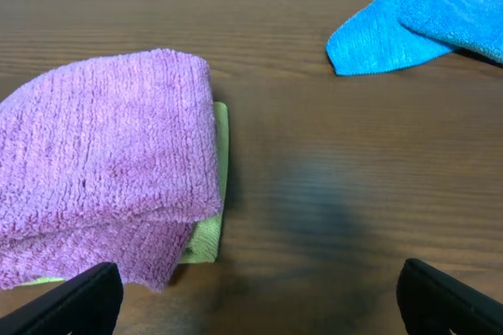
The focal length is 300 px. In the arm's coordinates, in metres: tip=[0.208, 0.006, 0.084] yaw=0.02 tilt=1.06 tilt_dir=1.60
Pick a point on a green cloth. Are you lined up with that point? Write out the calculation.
Green cloth: at (200, 252)
Where the gripper would land if lowered straight down: (252, 319)
Gap right in the picture ~ -0.033 m
Gap up in the picture ~ 0.037 m
Picture right, in the arm's axes = (cos(yaw), sin(yaw)) = (cos(0.02), sin(0.02)) = (1.000, 0.020)
Picture up, in the arm's axes = (-sin(yaw), cos(yaw)) = (-0.020, 1.000)
Move = gap right * picture right + gap up * picture up = -0.033 * (1.000, 0.020) + 0.037 * (-0.020, 1.000) = (-0.034, 0.036) m
Goal = tip + move = (0.208, 0.006) + (-0.034, 0.036) = (0.174, 0.042) m
Length of the move = sqrt((-0.034)**2 + 0.036**2) = 0.050 m
Lined up (within 0.02 m)? 0.050 >= 0.02, so no
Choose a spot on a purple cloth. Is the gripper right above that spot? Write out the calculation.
Purple cloth: at (87, 189)
Where the gripper would land if lowered straight down: (252, 319)
Gap right in the picture ~ -0.085 m
Gap up in the picture ~ 0.052 m
Picture right, in the arm's axes = (cos(yaw), sin(yaw)) = (cos(0.02), sin(0.02)) = (1.000, 0.020)
Picture up, in the arm's axes = (-sin(yaw), cos(yaw)) = (-0.020, 1.000)
Move = gap right * picture right + gap up * picture up = -0.085 * (1.000, 0.020) + 0.052 * (-0.020, 1.000) = (-0.086, 0.050) m
Goal = tip + move = (0.208, 0.006) + (-0.086, 0.050) = (0.122, 0.056) m
Length of the move = sqrt((-0.086)**2 + 0.050**2) = 0.099 m
Lined up (within 0.02 m)? 0.099 >= 0.02, so no
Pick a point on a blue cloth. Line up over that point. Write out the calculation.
Blue cloth: at (373, 46)
Where the gripper would land if lowered straight down: (252, 319)
Gap right in the picture ~ 0.113 m
Gap up in the picture ~ 0.236 m
Picture right, in the arm's axes = (cos(yaw), sin(yaw)) = (cos(0.02), sin(0.02)) = (1.000, 0.020)
Picture up, in the arm's axes = (-sin(yaw), cos(yaw)) = (-0.020, 1.000)
Move = gap right * picture right + gap up * picture up = 0.113 * (1.000, 0.020) + 0.236 * (-0.020, 1.000) = (0.108, 0.238) m
Goal = tip + move = (0.208, 0.006) + (0.108, 0.238) = (0.316, 0.244) m
Length of the move = sqrt(0.108**2 + 0.238**2) = 0.261 m
Lined up already (within 0.02 m)? 0.261 >= 0.02, so no
